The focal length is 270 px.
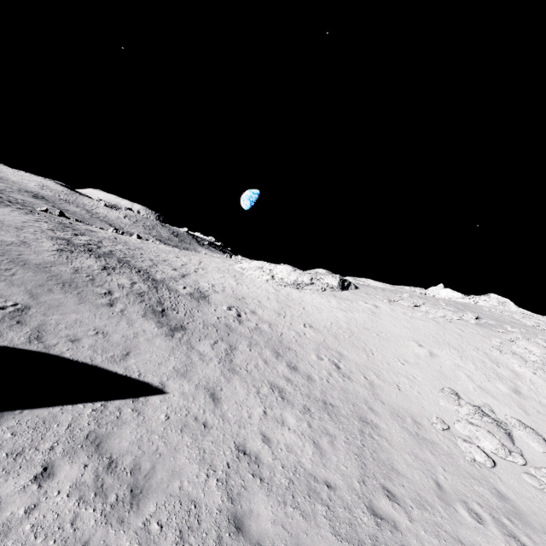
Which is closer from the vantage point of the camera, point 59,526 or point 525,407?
point 59,526

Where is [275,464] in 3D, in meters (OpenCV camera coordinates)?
(0.06, 5.82, 8.29)

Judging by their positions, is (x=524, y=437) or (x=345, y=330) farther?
(x=345, y=330)

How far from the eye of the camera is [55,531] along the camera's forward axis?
5.02 meters

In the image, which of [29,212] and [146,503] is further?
[29,212]

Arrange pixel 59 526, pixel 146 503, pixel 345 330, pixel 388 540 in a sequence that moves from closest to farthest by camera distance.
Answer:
1. pixel 59 526
2. pixel 146 503
3. pixel 388 540
4. pixel 345 330

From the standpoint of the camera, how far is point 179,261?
34094mm

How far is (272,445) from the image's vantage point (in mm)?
8984

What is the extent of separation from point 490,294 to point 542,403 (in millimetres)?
27030

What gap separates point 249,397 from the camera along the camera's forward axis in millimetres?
11062

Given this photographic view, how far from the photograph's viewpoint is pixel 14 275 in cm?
1356

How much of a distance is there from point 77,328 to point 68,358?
7.15 feet

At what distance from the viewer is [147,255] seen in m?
31.6

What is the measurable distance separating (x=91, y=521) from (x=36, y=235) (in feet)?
78.9

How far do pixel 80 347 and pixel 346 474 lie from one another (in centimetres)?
1046

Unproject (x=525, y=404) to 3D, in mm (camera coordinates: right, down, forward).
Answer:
(14253, 7427, 15383)

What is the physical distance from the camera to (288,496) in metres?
7.36

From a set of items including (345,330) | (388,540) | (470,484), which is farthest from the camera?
(345,330)

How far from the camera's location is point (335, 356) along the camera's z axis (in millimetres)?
17031

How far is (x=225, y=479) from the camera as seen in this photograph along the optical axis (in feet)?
23.8

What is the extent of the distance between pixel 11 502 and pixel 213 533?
3976mm

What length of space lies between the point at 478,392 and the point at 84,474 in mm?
18964

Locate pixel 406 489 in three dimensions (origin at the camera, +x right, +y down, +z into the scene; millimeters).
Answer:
(4283, 6938, 8758)
